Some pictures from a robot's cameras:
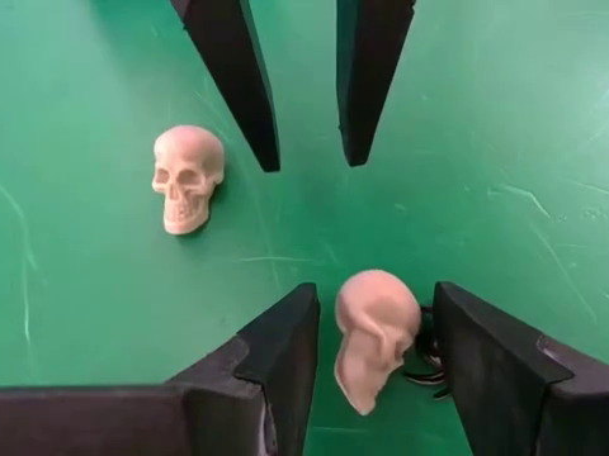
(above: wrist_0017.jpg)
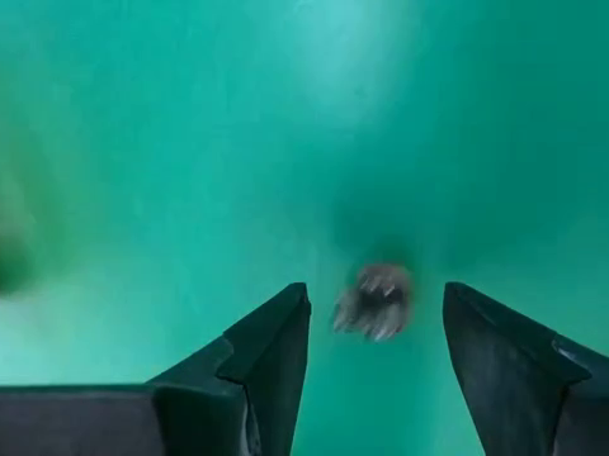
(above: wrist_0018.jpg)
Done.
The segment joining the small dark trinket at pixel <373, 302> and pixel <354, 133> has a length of 45 millimetres.
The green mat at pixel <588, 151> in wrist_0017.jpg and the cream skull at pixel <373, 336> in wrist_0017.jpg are 91 millimetres apart.
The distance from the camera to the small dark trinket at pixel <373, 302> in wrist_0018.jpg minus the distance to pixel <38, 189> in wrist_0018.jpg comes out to -21 millimetres.
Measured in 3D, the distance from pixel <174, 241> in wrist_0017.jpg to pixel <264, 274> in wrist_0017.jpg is 31 millimetres.
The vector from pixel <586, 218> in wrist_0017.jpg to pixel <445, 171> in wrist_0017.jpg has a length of 43 millimetres.
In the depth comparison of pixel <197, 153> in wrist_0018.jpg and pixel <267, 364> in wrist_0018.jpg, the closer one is pixel <267, 364> in wrist_0018.jpg.
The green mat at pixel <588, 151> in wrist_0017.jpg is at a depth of 122 millimetres.
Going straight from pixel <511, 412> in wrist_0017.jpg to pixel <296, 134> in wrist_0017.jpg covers 106 millimetres.
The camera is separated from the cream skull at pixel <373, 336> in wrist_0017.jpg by 102 millimetres.
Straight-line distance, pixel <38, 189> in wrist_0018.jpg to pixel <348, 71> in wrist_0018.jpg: 100 millimetres.
